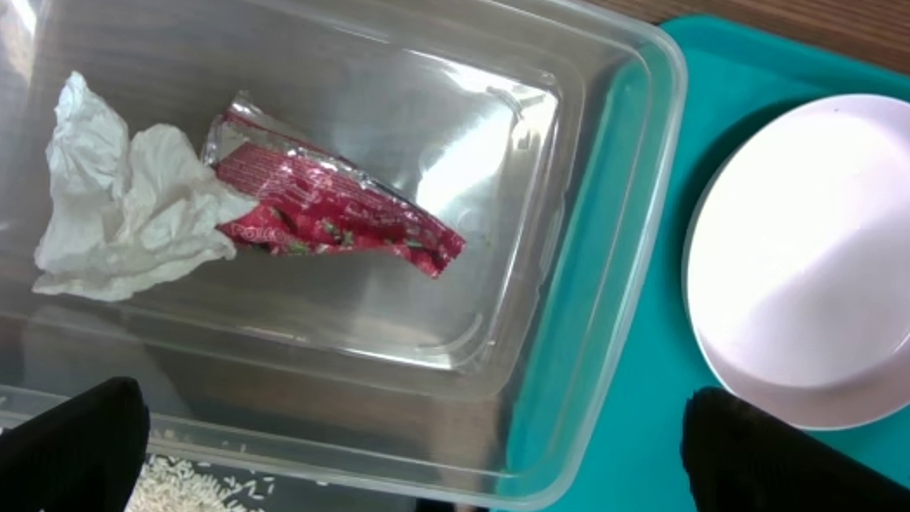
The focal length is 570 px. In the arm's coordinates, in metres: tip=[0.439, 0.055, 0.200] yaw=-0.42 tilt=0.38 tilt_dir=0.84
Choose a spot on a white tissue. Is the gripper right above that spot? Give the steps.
White tissue: pixel (144, 202)
Spot straight below the gripper: (369, 248)
Error right in the picture ~ -0.097 m
Error up in the picture ~ 0.023 m
Picture right, in the arm's axes = (cos(yaw), sin(yaw)) = (cos(-0.42), sin(-0.42)) = (0.913, -0.408)
Picture up, in the arm's axes = (-sin(yaw), cos(yaw)) = (0.408, 0.913)
Move = error right * picture right + error up * picture up = -0.097 * (0.913, -0.408) + 0.023 * (0.408, 0.913) = (-0.079, 0.061) m
Target = tip + move = (0.439, 0.055) + (-0.079, 0.061) = (0.360, 0.116) m
Length of the move = sqrt((-0.079)**2 + 0.061**2) = 0.100 m
Lined up (within 0.02 m)? 0.100 >= 0.02, so no
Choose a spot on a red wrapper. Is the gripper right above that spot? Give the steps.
Red wrapper: pixel (330, 210)
Spot straight below the gripper: (369, 248)
Error right in the picture ~ -0.018 m
Error up in the picture ~ 0.018 m
Picture right, in the arm's axes = (cos(yaw), sin(yaw)) = (cos(-0.42), sin(-0.42)) = (0.913, -0.408)
Picture up, in the arm's axes = (-sin(yaw), cos(yaw)) = (0.408, 0.913)
Move = error right * picture right + error up * picture up = -0.018 * (0.913, -0.408) + 0.018 * (0.408, 0.913) = (-0.009, 0.024) m
Target = tip + move = (0.439, 0.055) + (-0.009, 0.024) = (0.430, 0.079) m
Length of the move = sqrt((-0.009)**2 + 0.024**2) = 0.026 m
Lined up (within 0.02 m)? 0.026 >= 0.02, so no
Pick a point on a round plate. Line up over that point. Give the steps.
Round plate: pixel (829, 240)
Spot straight below the gripper: (369, 248)
Error right in the picture ~ 0.262 m
Error up in the picture ~ 0.000 m
Picture right, in the arm's axes = (cos(yaw), sin(yaw)) = (cos(-0.42), sin(-0.42)) = (0.913, -0.408)
Picture up, in the arm's axes = (-sin(yaw), cos(yaw)) = (0.408, 0.913)
Move = error right * picture right + error up * picture up = 0.262 * (0.913, -0.408) + 0.000 * (0.408, 0.913) = (0.239, -0.107) m
Target = tip + move = (0.439, 0.055) + (0.239, -0.107) = (0.678, -0.052) m
Length of the move = sqrt(0.239**2 + (-0.107)**2) = 0.262 m
Lined up before moving (within 0.02 m)? 0.262 >= 0.02, so no
